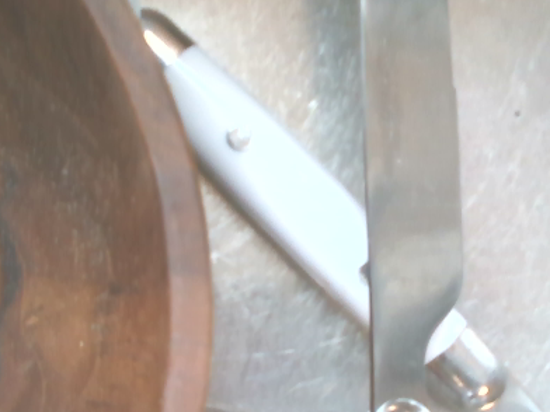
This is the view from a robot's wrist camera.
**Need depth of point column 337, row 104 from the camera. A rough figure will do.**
175 mm

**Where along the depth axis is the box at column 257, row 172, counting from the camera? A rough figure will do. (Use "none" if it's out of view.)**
none

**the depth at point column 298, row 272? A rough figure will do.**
177 mm

